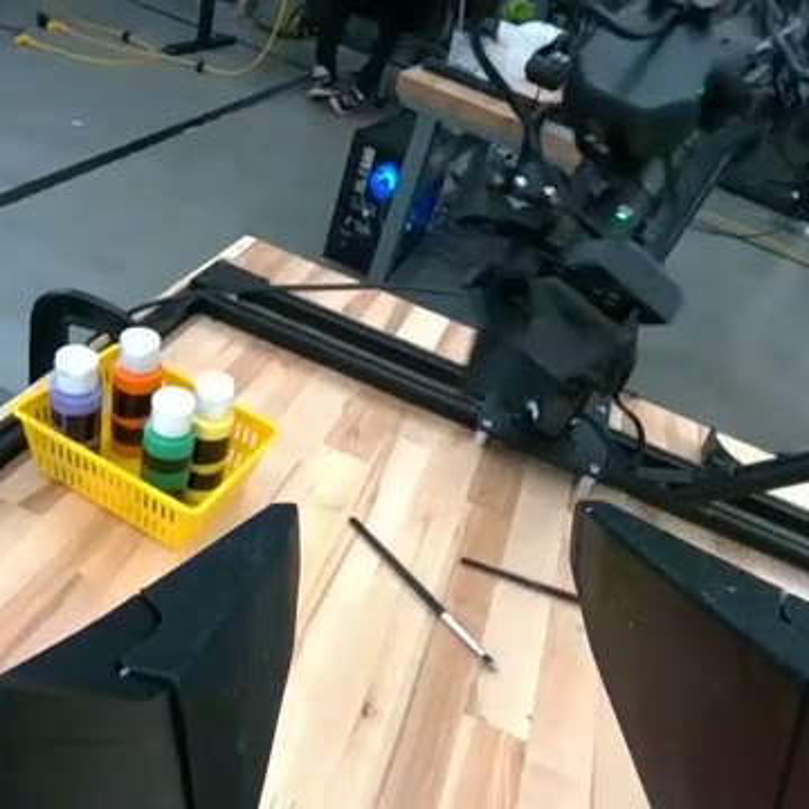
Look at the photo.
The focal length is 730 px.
Down or up: in the picture, where is the yellow basket at <176, 520> compared with the bottle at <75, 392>? down
In this image, should the gripper shift left or right to narrow the gap between itself and the bottle? left
left or right: gripper position relative to the yellow basket at <176, 520> in the image? right
